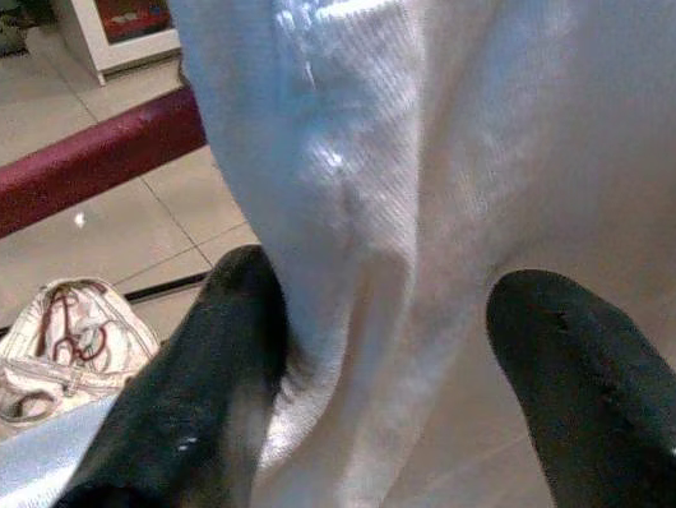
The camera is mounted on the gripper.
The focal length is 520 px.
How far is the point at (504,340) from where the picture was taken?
3.6 inches
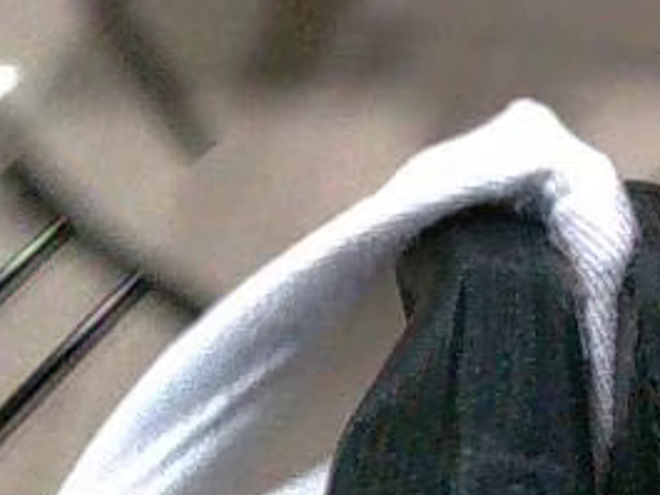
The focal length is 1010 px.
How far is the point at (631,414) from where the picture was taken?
2.6 inches
